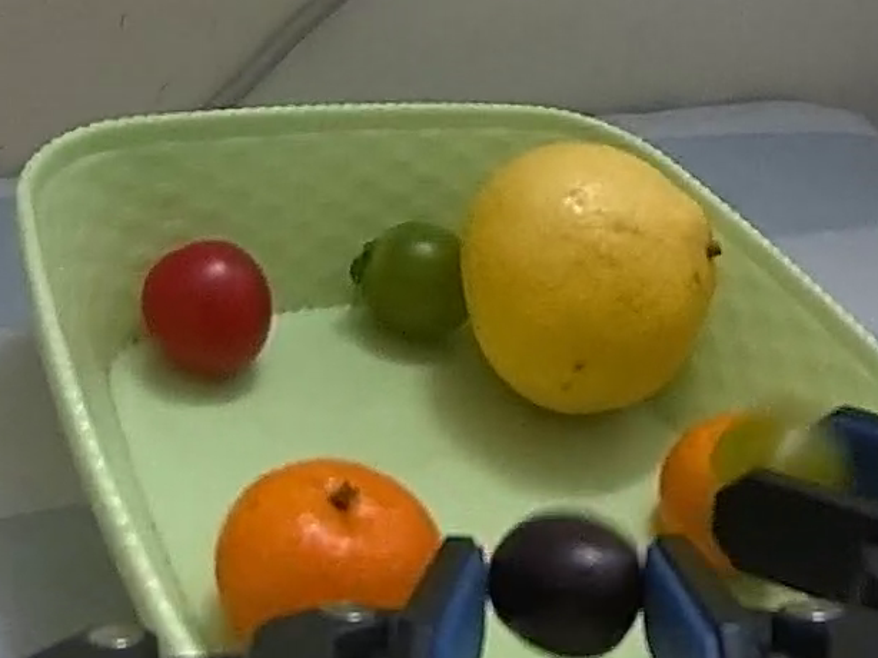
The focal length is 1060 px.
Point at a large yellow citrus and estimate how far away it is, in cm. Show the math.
Position in the image: (584, 258)
Edges: (540, 405), (624, 152)
Span in pixels = √((624 - 540)² + (405 - 152)²) = 267 px
Real span ≈ 6.2 cm
Depth = focal length × real span / span in pixels = 1060 × 6.2 / 267 = 24.6 cm
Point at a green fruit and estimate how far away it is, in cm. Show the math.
Position in the image: (409, 271)
Edges: (390, 230), (443, 336)
Span in pixels = √((443 - 390)² + (336 - 230)²) = 119 px
Real span ≈ 3.0 cm
Depth = focal length × real span / span in pixels = 1060 × 3.0 / 119 = 26.7 cm
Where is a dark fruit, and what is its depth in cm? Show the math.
Position in the image: (568, 581)
Edges: (534, 646), (597, 520)
Span in pixels = √((597 - 534)² + (646 - 520)²) = 141 px
Real span ≈ 1.9 cm
Depth = focal length × real span / span in pixels = 1060 × 1.9 / 141 = 14.3 cm
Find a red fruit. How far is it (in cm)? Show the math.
Position in the image: (202, 291)
Edges: (169, 253), (250, 363)
Span in pixels = √((250 - 169)² + (363 - 253)²) = 137 px
Real span ≈ 3.1 cm
Depth = focal length × real span / span in pixels = 1060 × 3.1 / 137 = 24.0 cm
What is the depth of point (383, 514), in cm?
18.1
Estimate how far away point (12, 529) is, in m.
0.192
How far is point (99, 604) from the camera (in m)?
0.187
